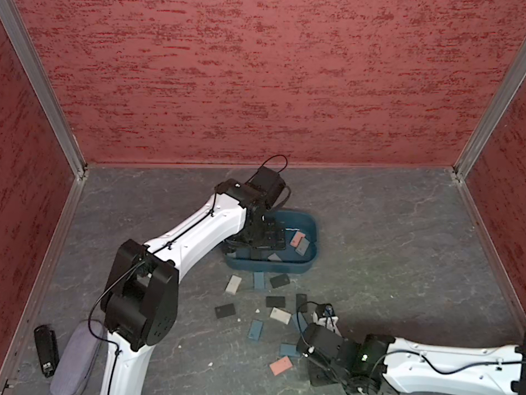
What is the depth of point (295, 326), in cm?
91.1
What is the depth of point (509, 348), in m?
0.485
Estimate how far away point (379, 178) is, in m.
1.215
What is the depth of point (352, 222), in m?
1.108
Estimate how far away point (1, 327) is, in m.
0.904
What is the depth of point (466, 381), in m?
0.493
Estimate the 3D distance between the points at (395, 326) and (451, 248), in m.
0.290
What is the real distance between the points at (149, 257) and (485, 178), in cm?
102.1
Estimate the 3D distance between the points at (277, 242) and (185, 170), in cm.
49.3
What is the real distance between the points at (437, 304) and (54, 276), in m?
0.942
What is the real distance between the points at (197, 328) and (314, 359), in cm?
33.3
